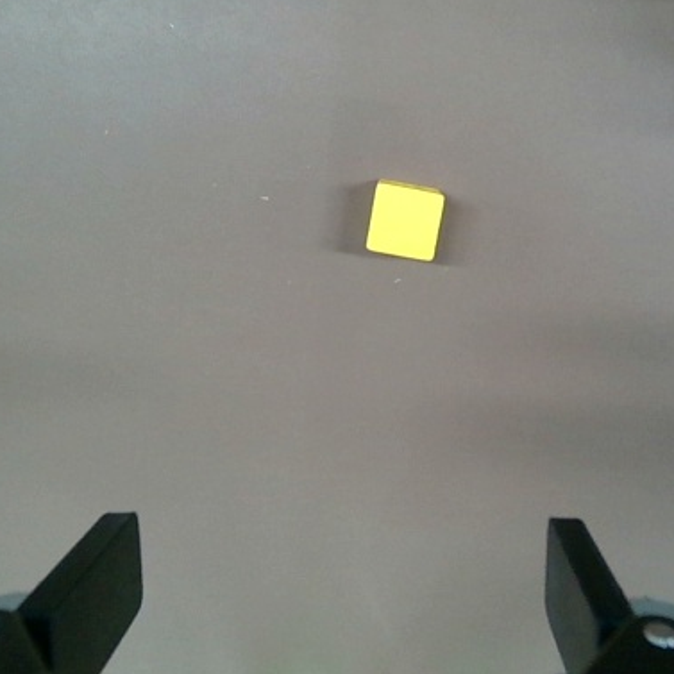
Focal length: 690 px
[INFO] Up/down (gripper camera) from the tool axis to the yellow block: Up
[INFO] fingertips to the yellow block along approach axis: 347 millimeters
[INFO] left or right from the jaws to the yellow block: Right
